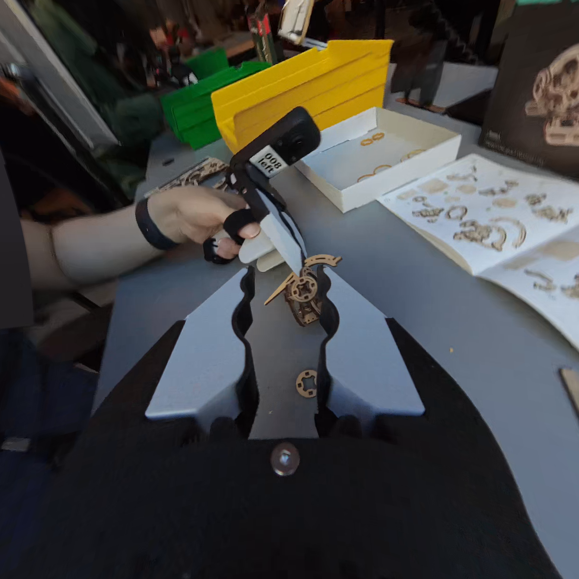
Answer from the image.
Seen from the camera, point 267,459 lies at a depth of 2.0 in.
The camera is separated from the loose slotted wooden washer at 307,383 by 7.9 in.
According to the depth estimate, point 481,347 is 7.3 in from the camera.
